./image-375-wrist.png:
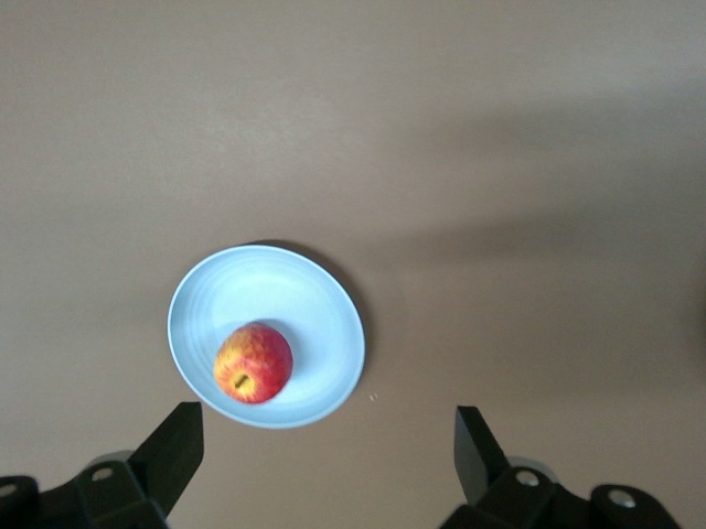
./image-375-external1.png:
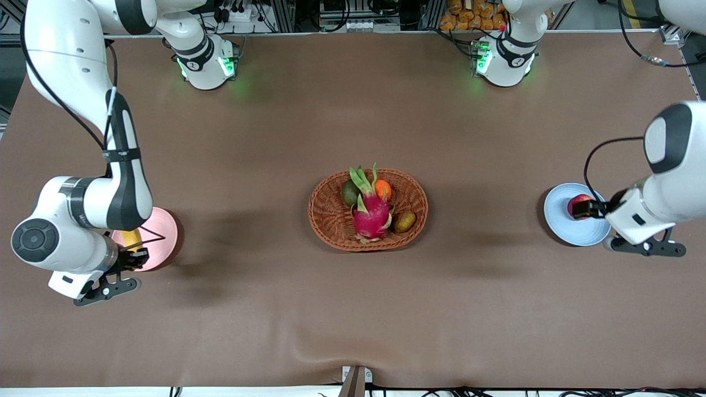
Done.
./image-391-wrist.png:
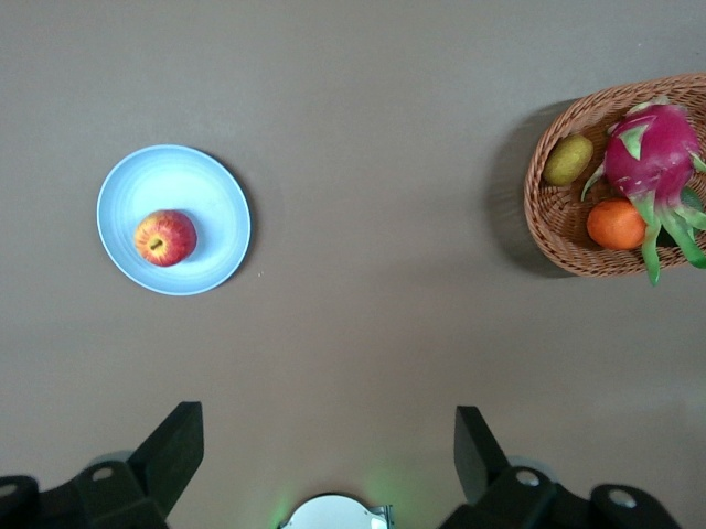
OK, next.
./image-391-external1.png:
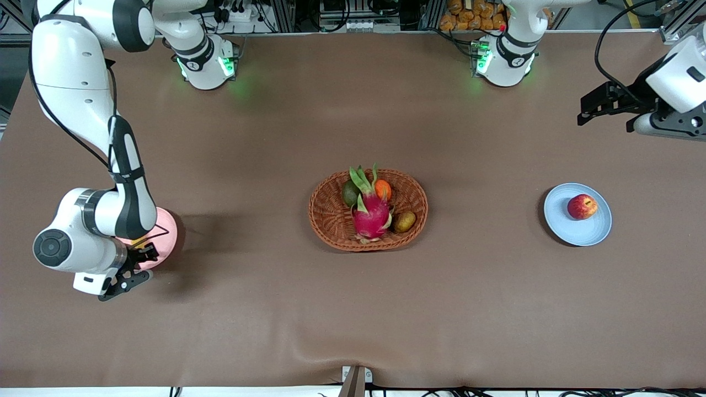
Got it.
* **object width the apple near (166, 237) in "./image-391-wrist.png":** 2.8 in
